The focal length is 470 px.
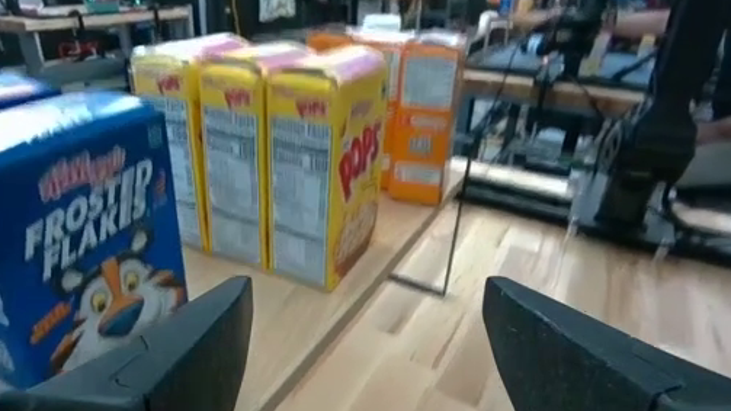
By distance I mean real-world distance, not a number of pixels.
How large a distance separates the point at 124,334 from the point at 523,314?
156 millimetres

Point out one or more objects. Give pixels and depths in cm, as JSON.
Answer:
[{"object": "low light-wood shelf", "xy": [343, 308], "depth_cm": 26.6}]

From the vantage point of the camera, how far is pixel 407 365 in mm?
429

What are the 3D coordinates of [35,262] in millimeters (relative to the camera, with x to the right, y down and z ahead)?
(-102, 18, 137)

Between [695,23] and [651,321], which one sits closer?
[651,321]

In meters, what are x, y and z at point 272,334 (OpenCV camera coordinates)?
(-0.048, 0.067, 0.240)

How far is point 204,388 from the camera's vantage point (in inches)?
2.93

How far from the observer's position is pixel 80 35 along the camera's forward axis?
3.368 meters

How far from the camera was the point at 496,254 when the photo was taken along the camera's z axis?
0.613 m

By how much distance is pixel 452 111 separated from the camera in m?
0.355

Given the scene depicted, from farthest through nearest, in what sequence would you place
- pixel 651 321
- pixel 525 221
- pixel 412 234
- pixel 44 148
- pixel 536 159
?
pixel 536 159 → pixel 525 221 → pixel 651 321 → pixel 412 234 → pixel 44 148

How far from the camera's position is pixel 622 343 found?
0.075m

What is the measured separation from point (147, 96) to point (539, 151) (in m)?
2.946

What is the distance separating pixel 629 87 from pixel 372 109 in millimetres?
1674

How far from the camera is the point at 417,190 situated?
38.6cm

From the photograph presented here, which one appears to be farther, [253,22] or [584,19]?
[253,22]

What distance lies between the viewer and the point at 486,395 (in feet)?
1.324

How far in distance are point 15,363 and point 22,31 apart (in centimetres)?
341.8
